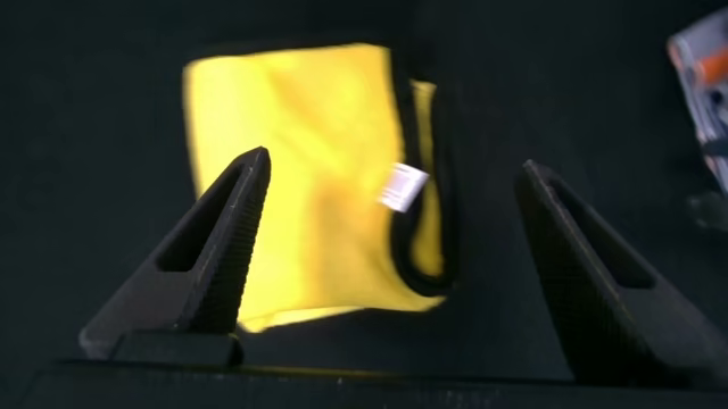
Is the distance from the camera to the spot at pixel x=319, y=266 greater than the distance to the spot at pixel x=132, y=213? Reply YES or NO. Answer: NO
What's the length of the vector from the small white tag seen at x=400, y=186 to the spot at pixel x=452, y=26 (mm)? Just the number. Answer: 133
need distance the spot at pixel x=582, y=97 to the spot at pixel x=132, y=213
Give it in mm. Just the number. Answer: 310
Estimate the camera's range to the spot at pixel x=452, y=26. Give it in mm. Just the number. Answer: 254
Check which of the small white tag seen at x=400, y=186 and the spot at pixel x=582, y=97 is farther from the camera. Answer: spot at pixel x=582, y=97
